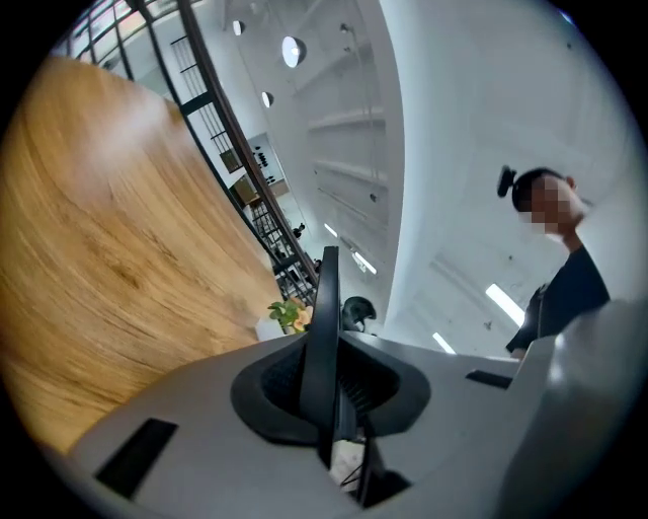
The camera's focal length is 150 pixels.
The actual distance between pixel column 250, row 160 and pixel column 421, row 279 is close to 425.3 cm.
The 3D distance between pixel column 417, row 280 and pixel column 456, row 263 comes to 113.7 cm.
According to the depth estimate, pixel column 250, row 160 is 72.2 cm from the camera.
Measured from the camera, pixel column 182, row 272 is 20.7 cm away.
